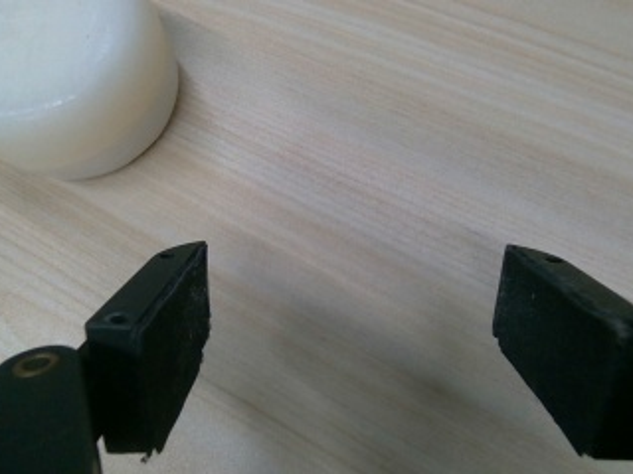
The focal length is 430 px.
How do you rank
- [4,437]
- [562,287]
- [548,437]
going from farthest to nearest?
[548,437] > [562,287] > [4,437]

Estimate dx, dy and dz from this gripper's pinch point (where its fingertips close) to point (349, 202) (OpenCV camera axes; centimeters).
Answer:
(0.3, -1.7, 1.9)

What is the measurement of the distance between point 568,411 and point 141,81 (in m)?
0.12

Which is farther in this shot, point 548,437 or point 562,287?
point 548,437

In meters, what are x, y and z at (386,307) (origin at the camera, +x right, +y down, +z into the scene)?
(0.020, 0.020, 0.122)

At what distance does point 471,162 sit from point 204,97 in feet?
0.29

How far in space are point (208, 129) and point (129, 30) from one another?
3.7 centimetres

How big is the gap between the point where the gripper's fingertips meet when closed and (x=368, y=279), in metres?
0.02

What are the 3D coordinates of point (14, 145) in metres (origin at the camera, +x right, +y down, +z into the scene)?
(-0.078, -0.024, 0.110)

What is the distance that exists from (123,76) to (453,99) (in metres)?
0.10

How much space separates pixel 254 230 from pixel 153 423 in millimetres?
71

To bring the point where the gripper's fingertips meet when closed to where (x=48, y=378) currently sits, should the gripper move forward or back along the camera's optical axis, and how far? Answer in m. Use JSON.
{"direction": "back", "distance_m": 0.055}

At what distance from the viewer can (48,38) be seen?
0.361 feet

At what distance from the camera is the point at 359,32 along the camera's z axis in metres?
0.15

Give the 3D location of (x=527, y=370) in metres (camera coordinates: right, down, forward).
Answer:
(0.042, 0.026, 0.085)

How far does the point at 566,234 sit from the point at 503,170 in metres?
0.03

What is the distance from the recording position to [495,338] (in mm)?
119

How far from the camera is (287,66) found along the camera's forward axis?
0.15 m

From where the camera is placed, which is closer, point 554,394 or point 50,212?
point 554,394

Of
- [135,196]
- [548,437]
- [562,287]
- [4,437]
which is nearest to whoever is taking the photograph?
[4,437]

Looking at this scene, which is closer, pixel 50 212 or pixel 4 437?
pixel 4 437

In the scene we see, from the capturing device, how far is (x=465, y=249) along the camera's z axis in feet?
0.41

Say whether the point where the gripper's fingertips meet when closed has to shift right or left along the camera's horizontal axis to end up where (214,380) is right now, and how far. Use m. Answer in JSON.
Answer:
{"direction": "left", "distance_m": 0.036}

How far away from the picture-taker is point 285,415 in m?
0.12

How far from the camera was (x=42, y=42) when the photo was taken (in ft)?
0.36

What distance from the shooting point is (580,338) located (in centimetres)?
7.1

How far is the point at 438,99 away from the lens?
14.0 cm
